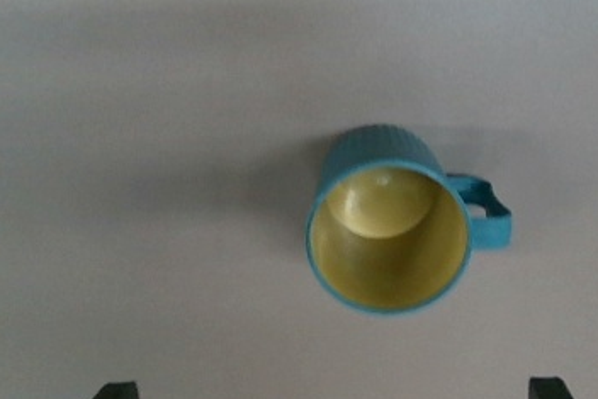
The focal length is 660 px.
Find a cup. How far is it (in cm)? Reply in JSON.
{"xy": [396, 233], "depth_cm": 42.2}
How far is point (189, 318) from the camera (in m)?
0.436
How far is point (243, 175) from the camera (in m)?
0.411
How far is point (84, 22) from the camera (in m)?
0.385
